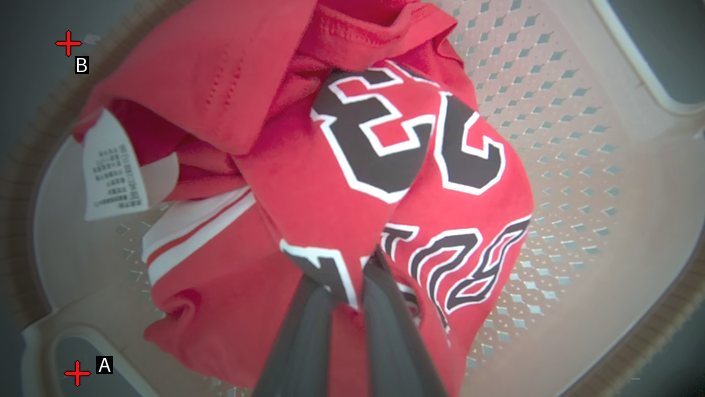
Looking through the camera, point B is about 198 millimeters away.
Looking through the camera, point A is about 213 millimeters away.
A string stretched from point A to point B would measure 276 millimeters.
